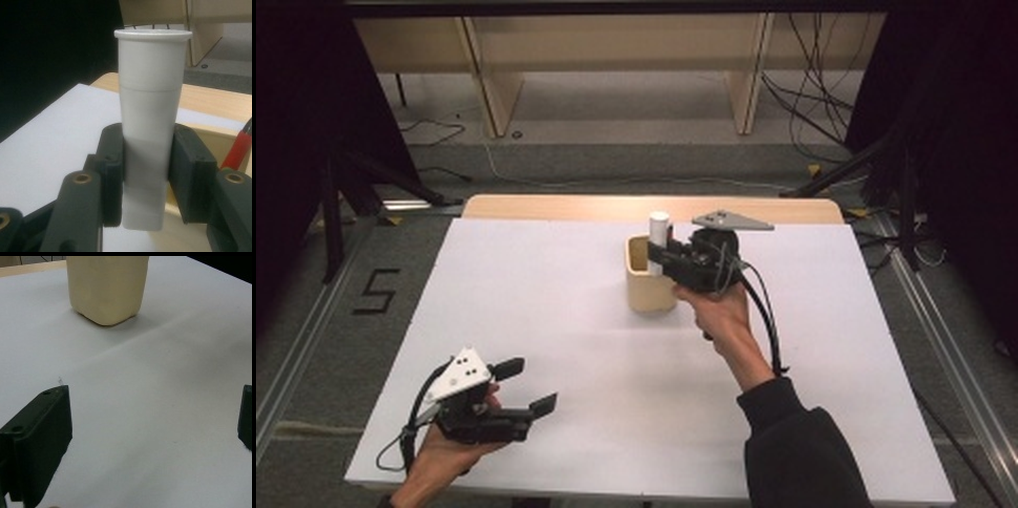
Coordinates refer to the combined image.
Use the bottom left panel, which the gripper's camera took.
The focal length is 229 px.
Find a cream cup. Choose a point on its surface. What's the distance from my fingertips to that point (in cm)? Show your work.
Where the fingertips would meet: at (156, 397), depth ≈ 11.4 cm
Cream cup: at (106, 283), depth ≈ 26.2 cm
Ahead = object depth - fingertip depth = 26.2 - 11.4 = 14.8 cm
Right of the fingertips ≈ -4.5 cm
Down from the fingertips ≈ -12.1 cm
Straight-line distance = sqrt(ahead^2 + right^2 + down^2) = sqrt(14.8^2 + (-4.5)^2 + (-12.1)^2) = 19.6 cm
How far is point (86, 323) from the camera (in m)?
0.312
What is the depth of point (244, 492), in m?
0.176
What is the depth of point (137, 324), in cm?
32.9
